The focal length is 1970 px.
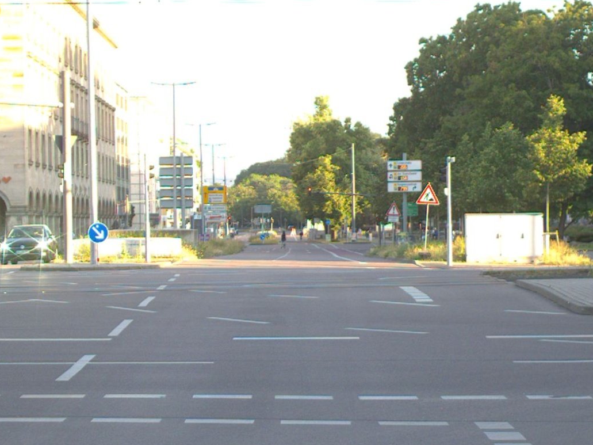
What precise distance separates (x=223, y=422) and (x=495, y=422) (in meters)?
2.04

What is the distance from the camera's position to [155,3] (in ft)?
127

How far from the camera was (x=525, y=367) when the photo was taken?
19.1 m

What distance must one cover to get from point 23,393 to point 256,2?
2305 centimetres

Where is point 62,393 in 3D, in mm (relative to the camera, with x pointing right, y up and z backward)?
(-1993, -1443, -16738)

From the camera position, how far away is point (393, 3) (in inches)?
1532

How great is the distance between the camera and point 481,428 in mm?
14423

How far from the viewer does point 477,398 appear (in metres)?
16.5

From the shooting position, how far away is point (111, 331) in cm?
2432

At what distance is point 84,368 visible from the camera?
19000 mm

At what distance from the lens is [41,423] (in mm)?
14425

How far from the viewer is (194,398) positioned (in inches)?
644

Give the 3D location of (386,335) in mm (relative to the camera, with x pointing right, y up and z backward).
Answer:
(1075, -1333, -23466)

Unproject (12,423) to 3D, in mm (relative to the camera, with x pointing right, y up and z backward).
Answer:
(-2082, -1466, -14427)
